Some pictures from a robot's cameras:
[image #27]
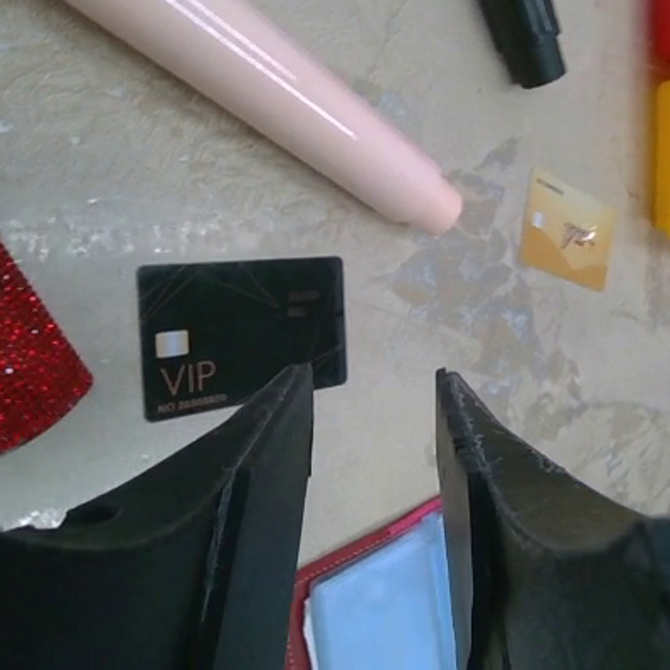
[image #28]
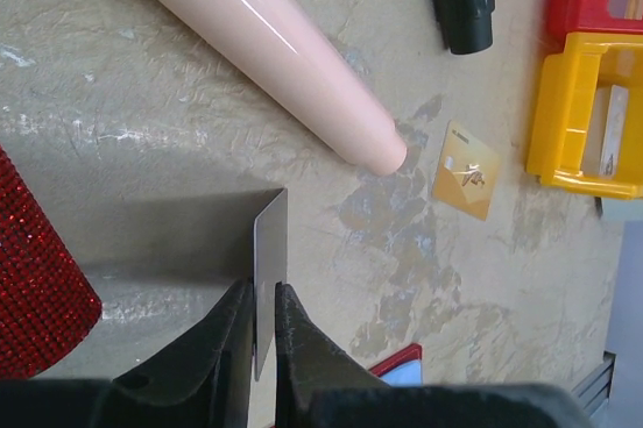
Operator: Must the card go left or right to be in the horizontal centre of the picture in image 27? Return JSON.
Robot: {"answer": "right"}
